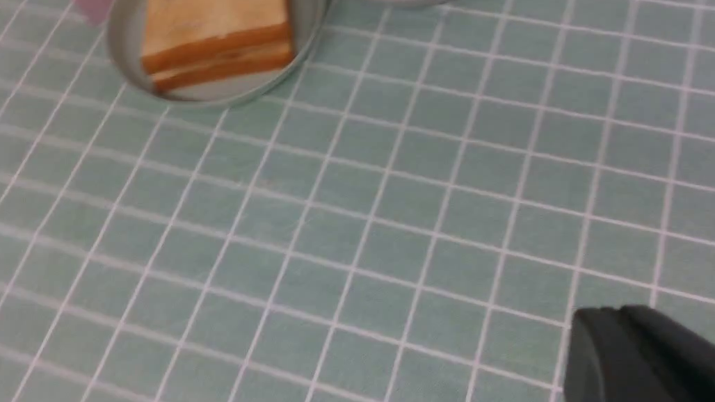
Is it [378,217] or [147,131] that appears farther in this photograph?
[147,131]

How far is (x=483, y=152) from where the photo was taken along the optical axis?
0.470 meters

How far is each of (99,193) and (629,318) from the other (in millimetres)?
477

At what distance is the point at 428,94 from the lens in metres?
0.501

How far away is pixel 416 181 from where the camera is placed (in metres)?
0.468

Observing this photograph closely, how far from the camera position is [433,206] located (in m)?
0.457

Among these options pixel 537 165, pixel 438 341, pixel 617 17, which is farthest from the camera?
pixel 617 17

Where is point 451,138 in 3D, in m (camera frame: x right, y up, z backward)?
(0.071, 0.047, -0.480)

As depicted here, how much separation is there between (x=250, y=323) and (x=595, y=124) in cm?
28.9

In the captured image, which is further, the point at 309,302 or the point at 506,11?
the point at 506,11

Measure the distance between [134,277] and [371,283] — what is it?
6.96 inches

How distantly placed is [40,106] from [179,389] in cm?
29.2

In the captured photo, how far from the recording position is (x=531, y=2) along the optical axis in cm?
52.5

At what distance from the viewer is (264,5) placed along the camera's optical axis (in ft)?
1.629

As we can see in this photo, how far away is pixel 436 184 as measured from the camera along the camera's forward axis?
1.523 feet

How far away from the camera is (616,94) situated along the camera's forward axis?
1.554ft

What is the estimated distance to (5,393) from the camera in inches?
17.48

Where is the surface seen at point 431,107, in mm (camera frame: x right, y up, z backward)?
(58, 74, -495)

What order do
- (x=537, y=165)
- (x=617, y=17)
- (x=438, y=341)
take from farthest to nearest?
(x=617, y=17) > (x=537, y=165) > (x=438, y=341)

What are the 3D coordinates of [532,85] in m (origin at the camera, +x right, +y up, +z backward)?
(0.135, 0.089, -0.489)

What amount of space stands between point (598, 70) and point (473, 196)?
0.471ft

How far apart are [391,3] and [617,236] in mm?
263

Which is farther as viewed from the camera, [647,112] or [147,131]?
[147,131]
